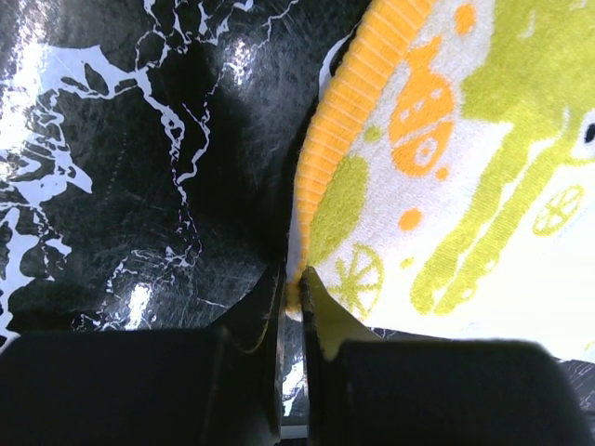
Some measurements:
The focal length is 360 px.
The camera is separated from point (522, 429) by 2.9 cm.
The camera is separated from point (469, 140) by 14.8 cm.
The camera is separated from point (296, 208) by 13.8 cm.
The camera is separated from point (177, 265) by 13.9 cm.
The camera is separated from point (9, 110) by 9.5 cm.
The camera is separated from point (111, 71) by 9.8 cm.
